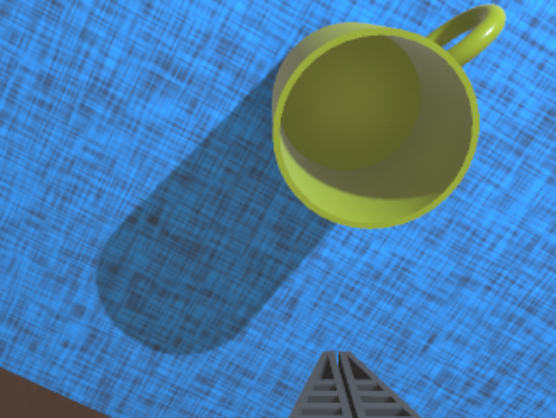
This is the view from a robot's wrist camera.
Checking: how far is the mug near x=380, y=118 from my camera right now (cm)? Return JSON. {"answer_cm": 33.4}
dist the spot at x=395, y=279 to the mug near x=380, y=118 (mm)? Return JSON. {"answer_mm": 109}
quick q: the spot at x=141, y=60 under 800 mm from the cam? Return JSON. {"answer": true}
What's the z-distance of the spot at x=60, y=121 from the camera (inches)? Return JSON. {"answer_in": 13.2}
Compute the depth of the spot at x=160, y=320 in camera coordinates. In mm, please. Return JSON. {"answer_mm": 383}
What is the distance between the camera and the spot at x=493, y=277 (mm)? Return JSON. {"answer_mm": 375}
